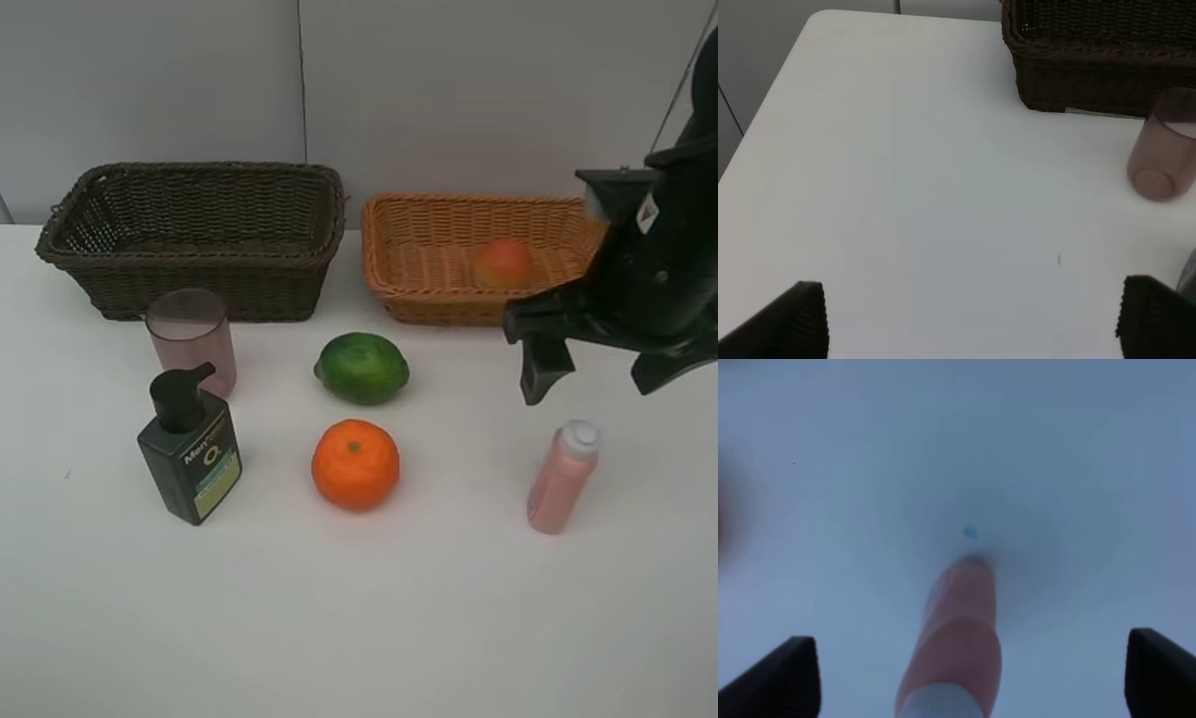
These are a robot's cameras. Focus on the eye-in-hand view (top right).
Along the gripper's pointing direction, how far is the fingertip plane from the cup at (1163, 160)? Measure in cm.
28.5cm

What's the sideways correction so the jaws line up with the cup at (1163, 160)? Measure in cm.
Right 18.2cm

